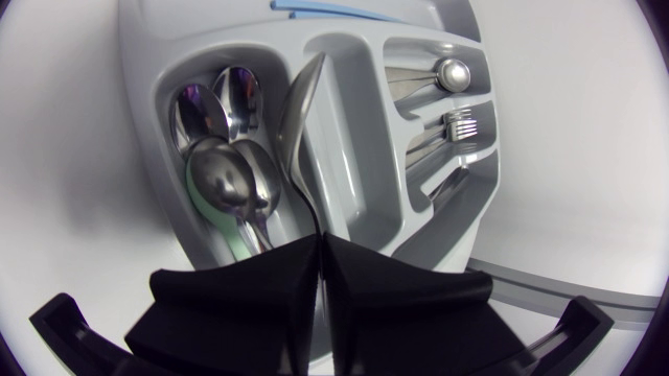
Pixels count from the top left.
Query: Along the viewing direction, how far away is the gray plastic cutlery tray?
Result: 0.15 m.
